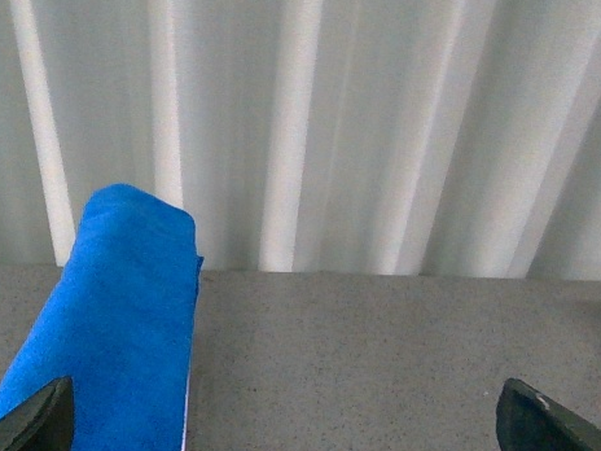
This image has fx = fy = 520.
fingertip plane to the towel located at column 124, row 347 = 0.192 m
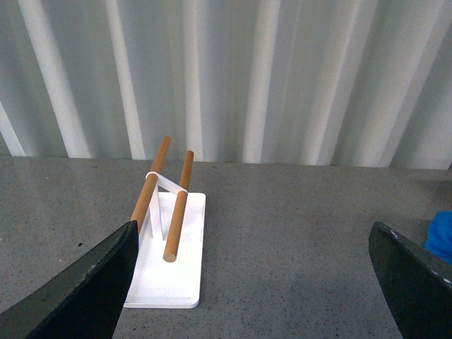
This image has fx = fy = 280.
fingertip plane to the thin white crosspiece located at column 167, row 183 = 0.262 m
